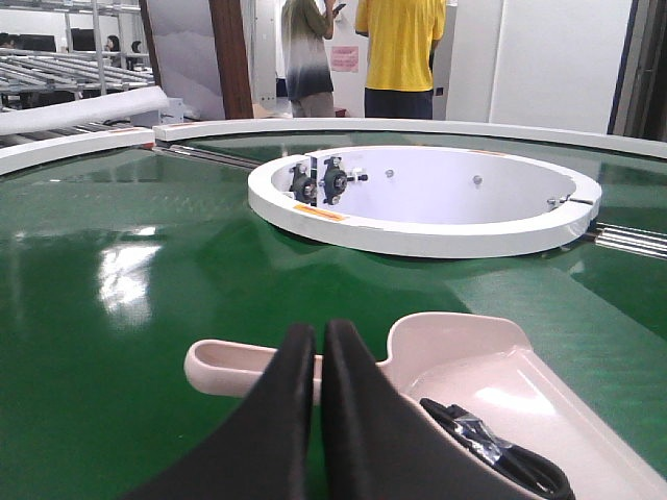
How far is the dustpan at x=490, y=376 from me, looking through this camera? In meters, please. 0.411 meters.
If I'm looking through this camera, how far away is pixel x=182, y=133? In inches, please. Pixel x=182, y=133 sits about 54.7 inches away.
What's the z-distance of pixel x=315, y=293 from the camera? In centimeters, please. 55.0 centimeters from the camera.
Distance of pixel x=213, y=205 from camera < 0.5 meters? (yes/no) No.
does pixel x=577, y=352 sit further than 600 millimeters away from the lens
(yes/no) No.
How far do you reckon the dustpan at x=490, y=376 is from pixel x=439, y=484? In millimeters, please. It comes to 382 millimeters.
